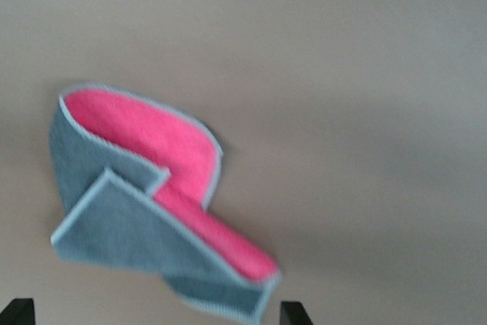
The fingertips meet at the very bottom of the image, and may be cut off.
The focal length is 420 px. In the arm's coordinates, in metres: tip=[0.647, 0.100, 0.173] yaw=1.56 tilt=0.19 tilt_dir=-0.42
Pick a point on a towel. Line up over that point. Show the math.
Towel: at (155, 217)
Going straight down, the gripper lands at: (189, 175)
Error right in the picture ≈ -0.026 m
Error up in the picture ≈ -0.028 m
Picture right, in the arm's axes = (cos(yaw), sin(yaw)) = (cos(1.56), sin(1.56)) = (0.011, 1.000)
Picture up, in the arm's axes = (-sin(yaw), cos(yaw)) = (-1.000, 0.011)
Move = error right * picture right + error up * picture up = -0.026 * (0.011, 1.000) + (-0.028) * (-1.000, 0.011) = (0.028, -0.026) m
Goal = tip + move = (0.647, 0.100) + (0.028, -0.026) = (0.675, 0.074) m
Length of the move = sqrt(0.028^2 + (-0.026)^2) = 0.038 m
Lined up before moving (within 0.02 m)? 0.038 >= 0.02, so no
